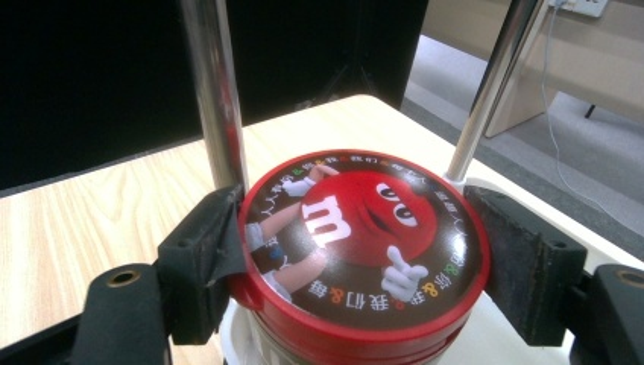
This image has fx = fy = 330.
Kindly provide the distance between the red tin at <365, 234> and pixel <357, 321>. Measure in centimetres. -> 2.1 cm
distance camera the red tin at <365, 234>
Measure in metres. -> 0.080 m
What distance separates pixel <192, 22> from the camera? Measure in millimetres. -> 81 mm
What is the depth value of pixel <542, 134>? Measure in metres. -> 1.443 m
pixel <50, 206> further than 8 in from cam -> Yep
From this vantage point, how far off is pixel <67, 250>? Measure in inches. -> 10.3 in
